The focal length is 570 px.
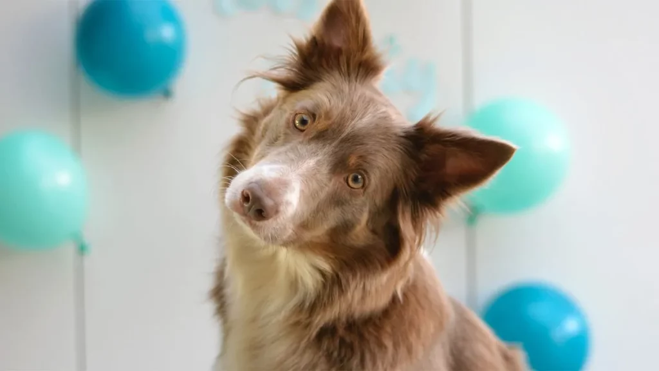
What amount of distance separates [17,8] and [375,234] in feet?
6.70

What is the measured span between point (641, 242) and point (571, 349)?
0.84m

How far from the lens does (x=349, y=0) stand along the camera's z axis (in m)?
1.65

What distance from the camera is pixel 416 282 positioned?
181 centimetres

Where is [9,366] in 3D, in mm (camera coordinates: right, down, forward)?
(-1535, 869, 2725)

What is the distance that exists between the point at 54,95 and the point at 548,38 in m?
2.53

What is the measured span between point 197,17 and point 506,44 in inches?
64.1

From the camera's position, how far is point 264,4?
2.83 m

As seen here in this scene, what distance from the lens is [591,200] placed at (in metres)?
3.16

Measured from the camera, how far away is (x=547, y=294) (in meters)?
2.94

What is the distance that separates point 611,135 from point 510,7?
0.89 metres

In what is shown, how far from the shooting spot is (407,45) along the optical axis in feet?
9.95

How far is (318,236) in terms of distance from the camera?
1.65m

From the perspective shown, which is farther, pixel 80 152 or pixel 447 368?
pixel 80 152

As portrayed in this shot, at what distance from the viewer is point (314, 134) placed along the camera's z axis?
5.40ft

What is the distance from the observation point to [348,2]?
1.65m

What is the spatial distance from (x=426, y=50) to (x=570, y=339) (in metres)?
1.64

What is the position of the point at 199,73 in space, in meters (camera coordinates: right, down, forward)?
(-0.65, -0.56, 2.83)

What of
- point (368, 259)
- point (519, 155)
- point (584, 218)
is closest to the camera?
point (368, 259)

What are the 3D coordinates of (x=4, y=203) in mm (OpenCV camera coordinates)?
(-1307, 71, 2283)

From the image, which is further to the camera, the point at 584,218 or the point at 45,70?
the point at 584,218

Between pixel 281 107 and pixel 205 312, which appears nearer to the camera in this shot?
pixel 281 107

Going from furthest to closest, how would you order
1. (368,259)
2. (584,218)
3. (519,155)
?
(584,218) > (519,155) > (368,259)
